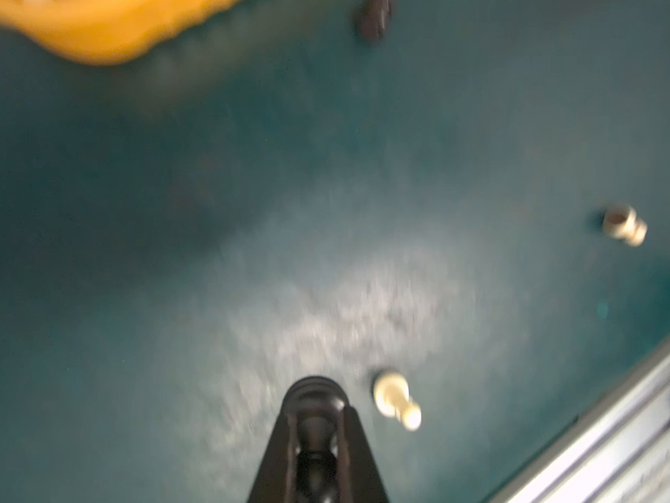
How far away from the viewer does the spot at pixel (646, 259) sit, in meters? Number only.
0.278
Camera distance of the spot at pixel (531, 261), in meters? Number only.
0.248
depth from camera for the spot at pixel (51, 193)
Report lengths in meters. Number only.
0.164
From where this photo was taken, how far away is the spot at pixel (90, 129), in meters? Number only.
0.167
